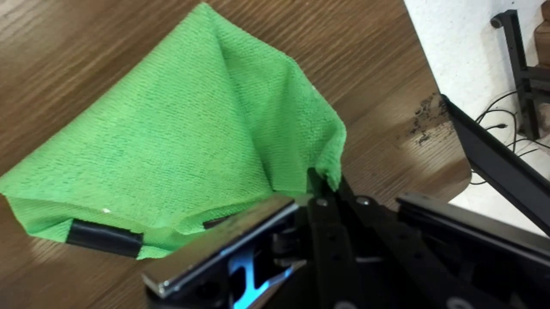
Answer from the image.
Input: what is distance of the towel located at (x=171, y=141) to the camera
Output: 21.1 centimeters or so.
Input: What is the Euclidean distance between the black strip located at (x=105, y=237) and the towel located at (x=171, y=141)?
Output: Roughly 8.8 centimeters.
Input: Judging by depth only, is the spot at (x=171, y=139) nearer to the viewer than the spot at (x=490, y=79)?
Output: Yes
Input: So how far away from us is the black strip located at (x=105, y=237) in this picture?
Output: Somewhere near 22.7 centimeters.
